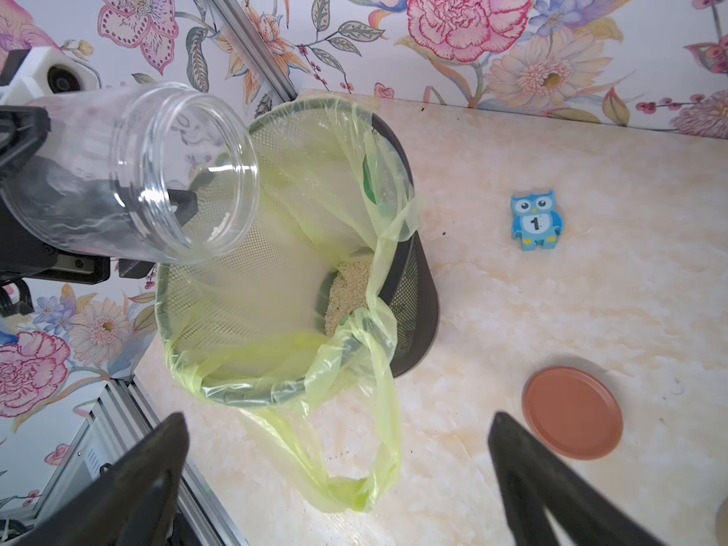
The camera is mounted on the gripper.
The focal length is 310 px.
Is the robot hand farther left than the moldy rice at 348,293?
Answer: Yes
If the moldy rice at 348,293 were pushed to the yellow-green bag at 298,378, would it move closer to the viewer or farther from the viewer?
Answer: Closer
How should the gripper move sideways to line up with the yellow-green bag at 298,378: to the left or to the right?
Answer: Left
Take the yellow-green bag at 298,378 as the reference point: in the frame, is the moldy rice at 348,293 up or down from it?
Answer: Up
